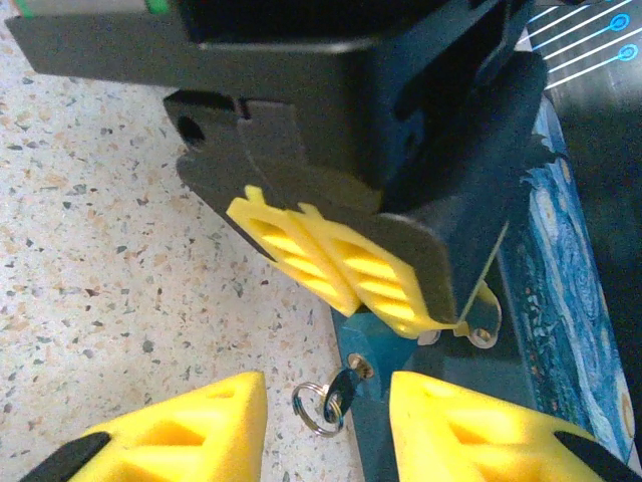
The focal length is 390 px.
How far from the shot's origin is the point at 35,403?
0.325 ft

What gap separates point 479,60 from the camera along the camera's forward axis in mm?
59

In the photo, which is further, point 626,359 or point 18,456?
point 626,359

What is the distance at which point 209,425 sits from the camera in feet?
0.235

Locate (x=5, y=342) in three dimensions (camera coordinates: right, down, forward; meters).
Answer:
(-0.079, 0.024, 0.097)

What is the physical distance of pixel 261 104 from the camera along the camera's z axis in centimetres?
4.3

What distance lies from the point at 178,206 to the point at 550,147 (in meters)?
0.169

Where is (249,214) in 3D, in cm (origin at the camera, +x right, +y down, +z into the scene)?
(-1.3, -0.6, 7.1)

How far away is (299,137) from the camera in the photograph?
4.3 cm

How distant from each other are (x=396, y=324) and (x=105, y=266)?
86 millimetres

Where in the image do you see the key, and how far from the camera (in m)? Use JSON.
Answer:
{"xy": [343, 386], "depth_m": 0.101}

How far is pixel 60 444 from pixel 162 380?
0.029 metres

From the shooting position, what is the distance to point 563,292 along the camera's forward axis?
0.520ft

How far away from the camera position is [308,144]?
0.140 ft

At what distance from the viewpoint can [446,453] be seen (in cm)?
5.8

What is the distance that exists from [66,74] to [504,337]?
124 millimetres

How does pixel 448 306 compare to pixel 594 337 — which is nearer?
pixel 448 306

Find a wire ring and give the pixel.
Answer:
(316, 410)

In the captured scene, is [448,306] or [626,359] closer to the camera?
[448,306]
